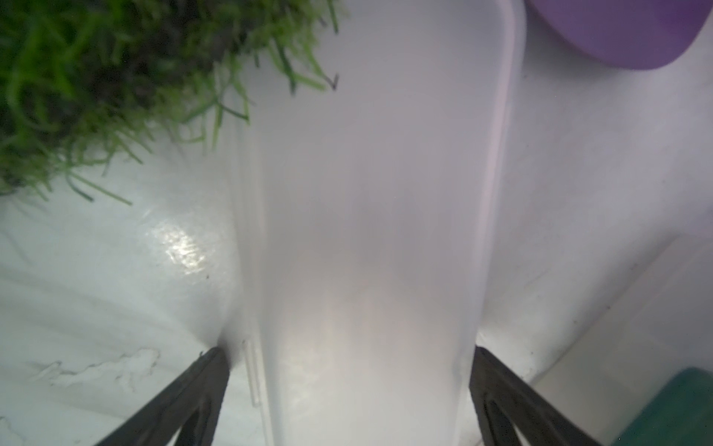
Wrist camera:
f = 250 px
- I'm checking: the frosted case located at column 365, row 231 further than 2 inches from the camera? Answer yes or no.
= yes
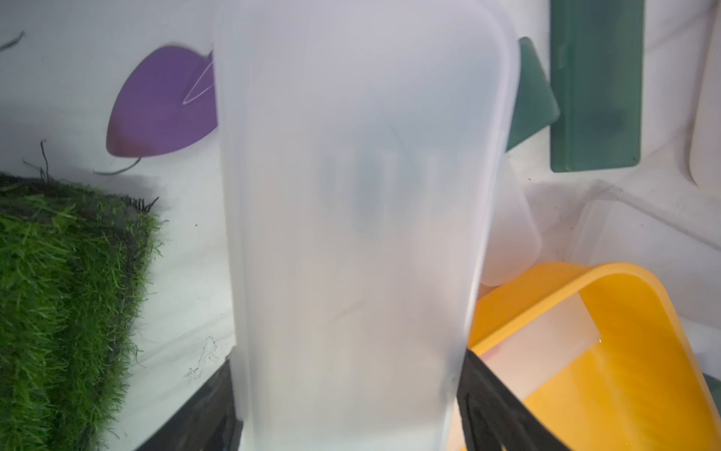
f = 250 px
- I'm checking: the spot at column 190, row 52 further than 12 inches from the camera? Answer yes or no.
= no
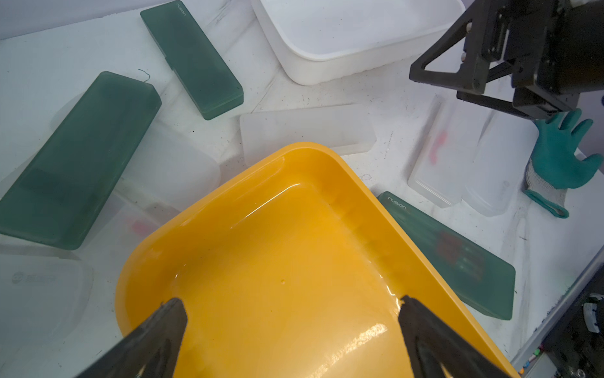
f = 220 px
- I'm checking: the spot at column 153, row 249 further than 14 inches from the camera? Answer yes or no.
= no
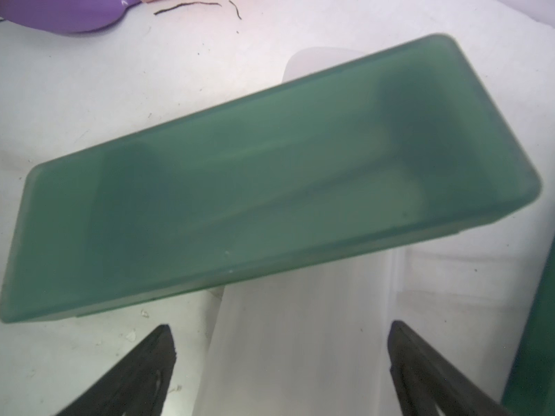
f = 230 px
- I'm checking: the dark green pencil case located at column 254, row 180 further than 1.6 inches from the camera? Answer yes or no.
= yes
